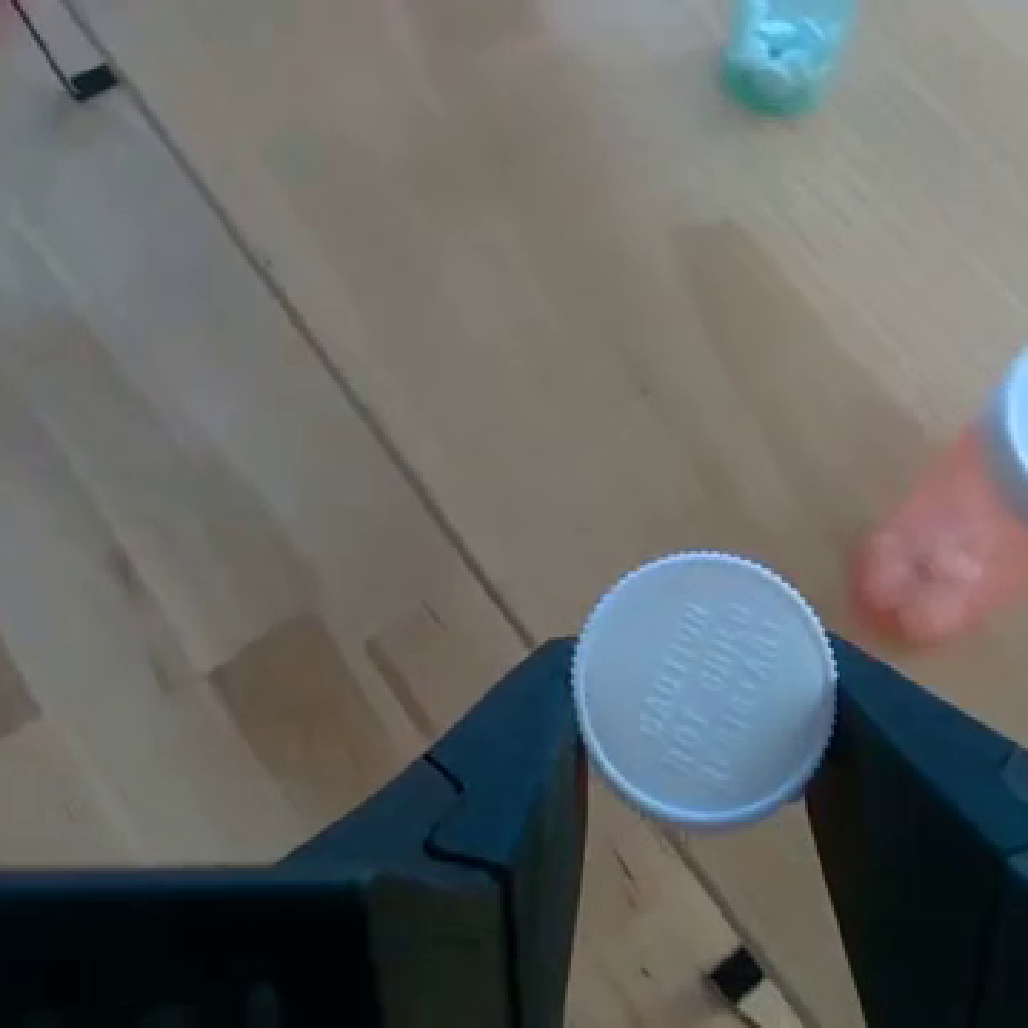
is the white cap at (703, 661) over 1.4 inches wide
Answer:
No
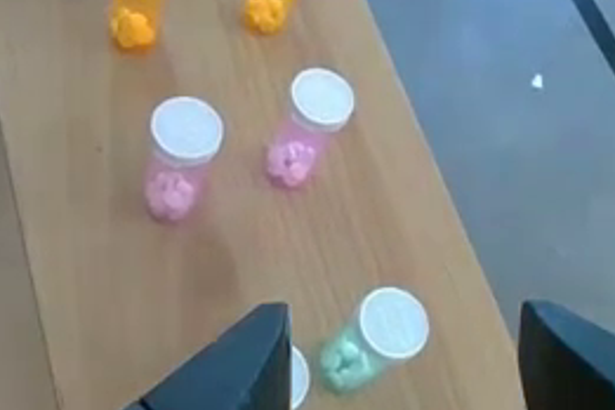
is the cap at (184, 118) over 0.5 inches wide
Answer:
Yes
